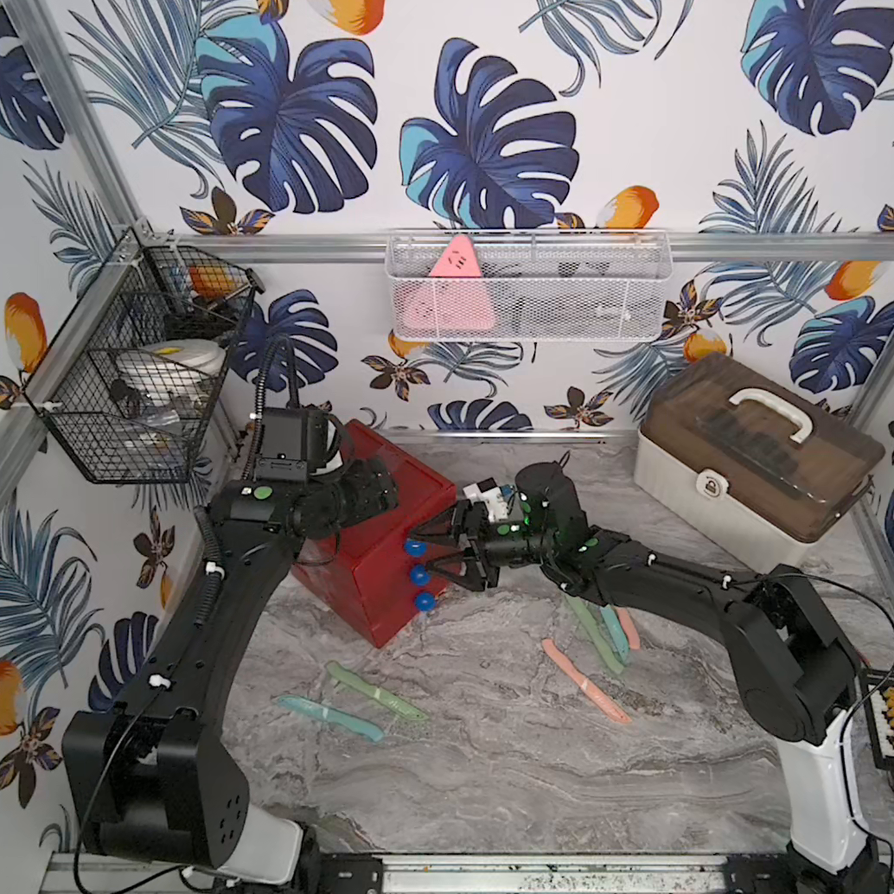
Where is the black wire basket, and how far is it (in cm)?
(130, 390), 84.2 cm
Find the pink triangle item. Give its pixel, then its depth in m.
(454, 304), 0.894 m
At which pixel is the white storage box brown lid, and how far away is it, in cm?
(724, 435), 94.6 cm
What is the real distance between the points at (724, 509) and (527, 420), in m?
0.440
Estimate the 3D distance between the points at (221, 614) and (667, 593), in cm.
39.6
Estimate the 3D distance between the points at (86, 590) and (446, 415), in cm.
66.3
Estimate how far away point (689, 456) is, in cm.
101.1
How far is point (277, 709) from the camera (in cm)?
90.6
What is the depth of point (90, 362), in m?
0.793
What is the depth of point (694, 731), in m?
0.888
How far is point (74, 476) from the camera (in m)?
0.792
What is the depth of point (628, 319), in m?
0.916
